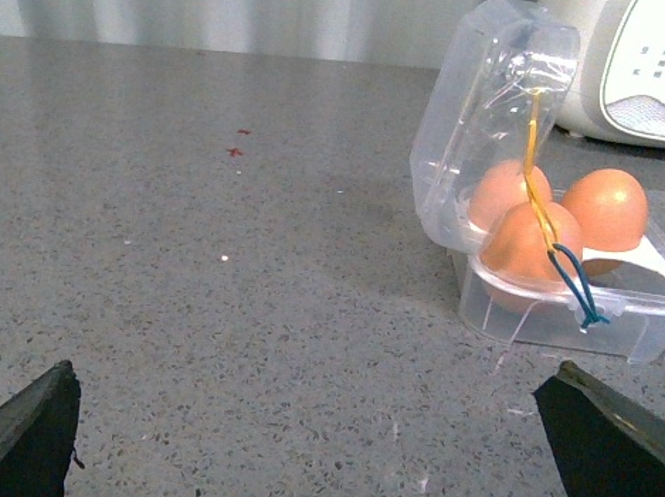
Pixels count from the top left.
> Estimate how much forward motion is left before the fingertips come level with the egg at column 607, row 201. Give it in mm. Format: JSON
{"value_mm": 179}
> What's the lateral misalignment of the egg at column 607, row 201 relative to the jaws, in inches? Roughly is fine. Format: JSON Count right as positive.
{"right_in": 6}
